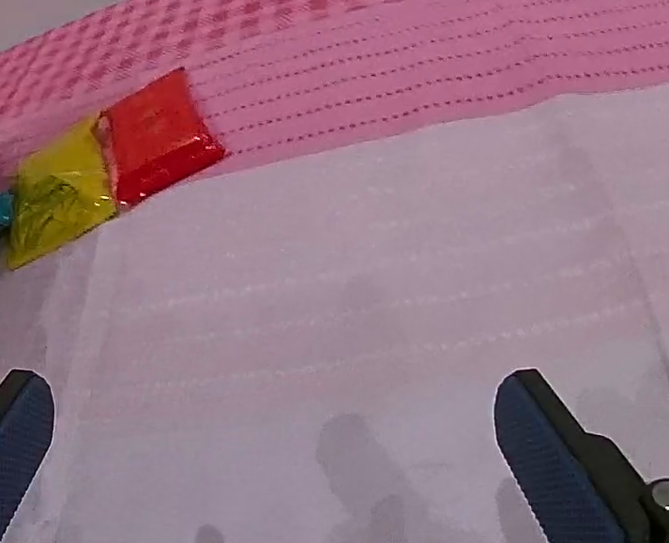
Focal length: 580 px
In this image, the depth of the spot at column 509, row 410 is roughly 10.8 cm.
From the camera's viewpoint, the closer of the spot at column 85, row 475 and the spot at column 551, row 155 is the spot at column 85, row 475.
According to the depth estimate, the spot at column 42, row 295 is 27.0 cm from the camera.
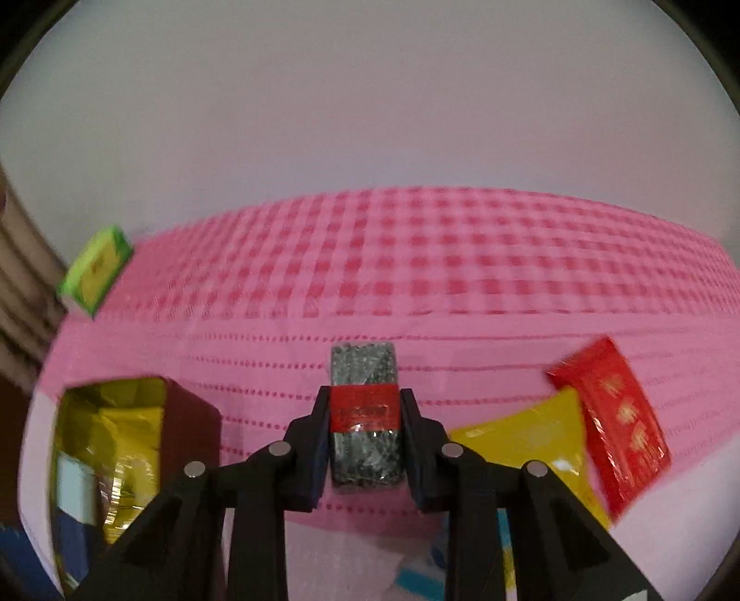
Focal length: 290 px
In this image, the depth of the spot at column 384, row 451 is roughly 9.8 cm.
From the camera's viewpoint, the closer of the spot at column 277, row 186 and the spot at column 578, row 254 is the spot at column 578, row 254.
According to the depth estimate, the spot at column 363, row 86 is 19.2 cm from the camera.
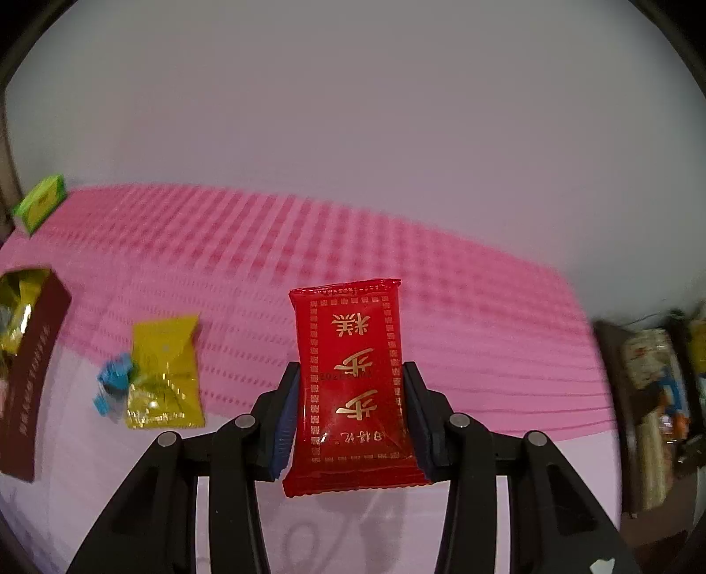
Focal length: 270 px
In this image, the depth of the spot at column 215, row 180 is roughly 35.4 cm.
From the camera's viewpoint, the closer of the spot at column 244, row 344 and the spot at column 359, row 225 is the spot at column 244, row 344.
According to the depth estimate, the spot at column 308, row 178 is 35.3 cm from the camera.
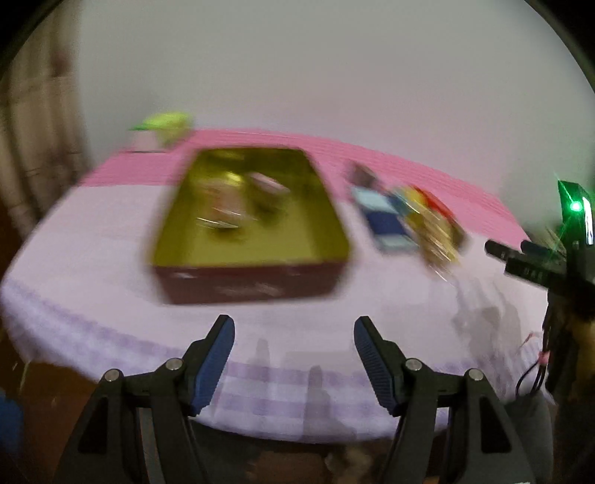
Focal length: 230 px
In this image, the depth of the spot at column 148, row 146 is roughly 39.2 cm.
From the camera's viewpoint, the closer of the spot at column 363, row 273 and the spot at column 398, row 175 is the spot at column 363, row 273.
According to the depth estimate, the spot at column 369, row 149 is 53.1 cm from the camera.
